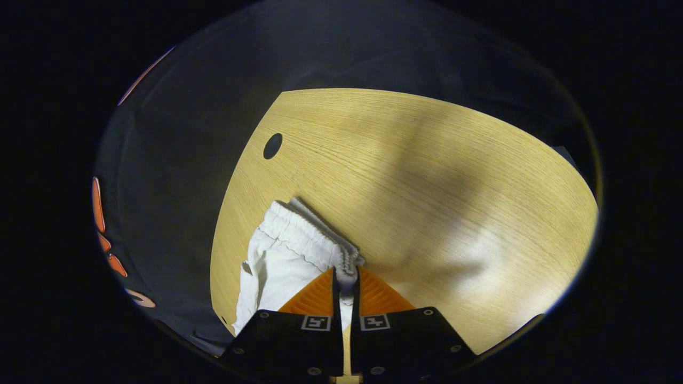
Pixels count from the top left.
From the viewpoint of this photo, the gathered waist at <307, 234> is 180 millimetres away.
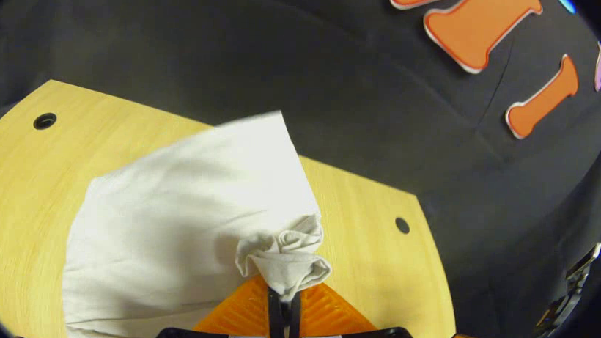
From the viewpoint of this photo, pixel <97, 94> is 363 millimetres away.
